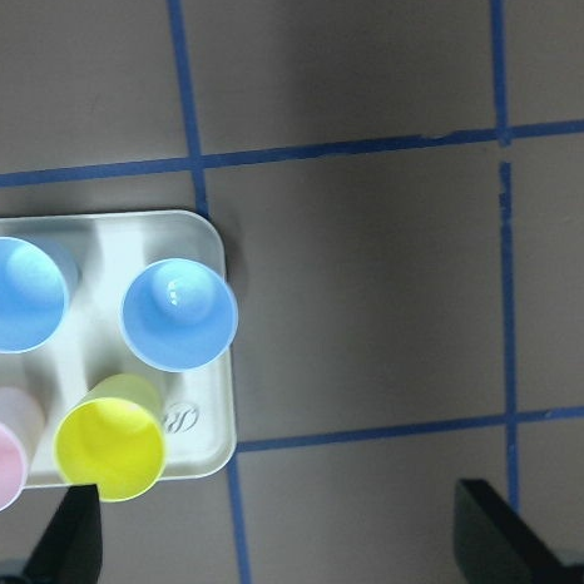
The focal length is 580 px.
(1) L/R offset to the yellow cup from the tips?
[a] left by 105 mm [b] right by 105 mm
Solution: [a]
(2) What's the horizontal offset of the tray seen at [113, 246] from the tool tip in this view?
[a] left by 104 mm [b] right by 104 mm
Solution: [a]
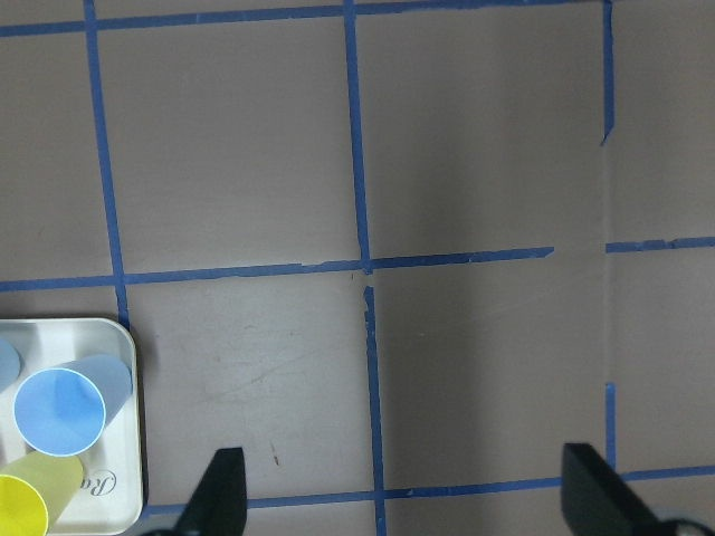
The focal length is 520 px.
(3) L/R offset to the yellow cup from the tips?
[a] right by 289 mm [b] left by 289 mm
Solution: [b]
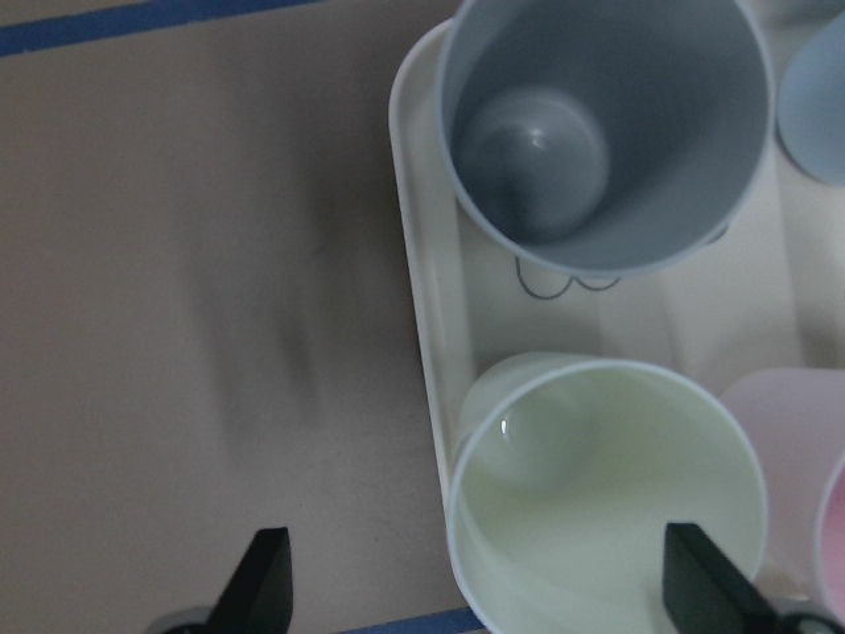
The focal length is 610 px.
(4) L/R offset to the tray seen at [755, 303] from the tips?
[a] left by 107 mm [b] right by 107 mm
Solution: [b]
